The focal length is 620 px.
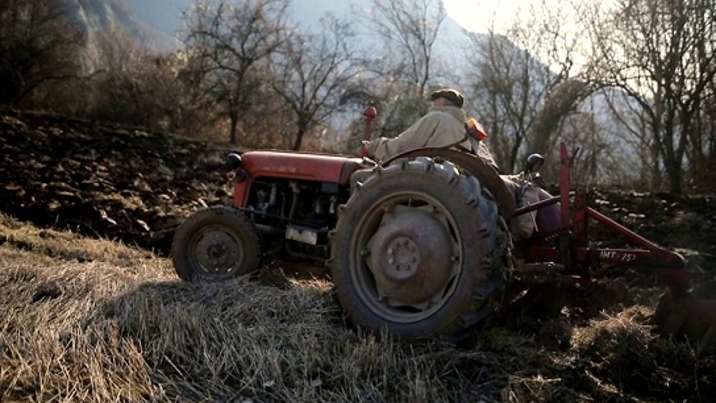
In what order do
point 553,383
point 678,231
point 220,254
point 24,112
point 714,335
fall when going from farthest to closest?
point 24,112
point 678,231
point 220,254
point 714,335
point 553,383

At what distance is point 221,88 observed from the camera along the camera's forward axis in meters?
21.4

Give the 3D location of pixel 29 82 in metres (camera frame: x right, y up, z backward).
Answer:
(-8.86, 3.21, -16.88)

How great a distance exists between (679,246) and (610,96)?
12.6 metres

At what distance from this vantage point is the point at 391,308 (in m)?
3.19

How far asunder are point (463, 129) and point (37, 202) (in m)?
5.33

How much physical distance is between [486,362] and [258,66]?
2104cm

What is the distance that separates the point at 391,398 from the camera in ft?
7.90

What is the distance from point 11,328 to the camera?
279cm

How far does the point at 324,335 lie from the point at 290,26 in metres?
22.1

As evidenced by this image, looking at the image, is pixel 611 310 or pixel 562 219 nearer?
pixel 562 219

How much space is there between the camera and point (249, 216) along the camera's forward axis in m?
4.94

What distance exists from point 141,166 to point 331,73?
1446 centimetres

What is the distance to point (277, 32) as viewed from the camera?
22784mm

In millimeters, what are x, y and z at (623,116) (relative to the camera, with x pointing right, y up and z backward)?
(7913, 2533, -18582)

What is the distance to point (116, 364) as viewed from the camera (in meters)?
2.54

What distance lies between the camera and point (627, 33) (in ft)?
45.7

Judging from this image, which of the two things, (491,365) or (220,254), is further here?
(220,254)

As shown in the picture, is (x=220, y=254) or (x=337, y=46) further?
(x=337, y=46)

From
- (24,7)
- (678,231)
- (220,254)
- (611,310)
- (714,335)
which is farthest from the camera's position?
(24,7)

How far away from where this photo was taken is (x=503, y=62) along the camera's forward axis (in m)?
21.3

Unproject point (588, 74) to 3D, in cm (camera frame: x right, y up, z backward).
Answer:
(588, 323, -1587)

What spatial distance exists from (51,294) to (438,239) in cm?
219
